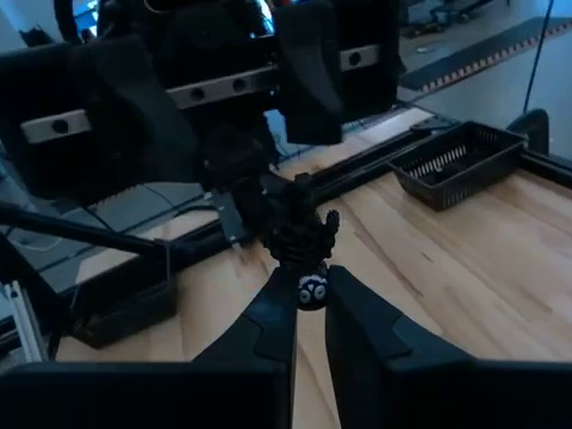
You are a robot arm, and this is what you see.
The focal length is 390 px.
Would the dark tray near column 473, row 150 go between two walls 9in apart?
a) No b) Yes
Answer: b
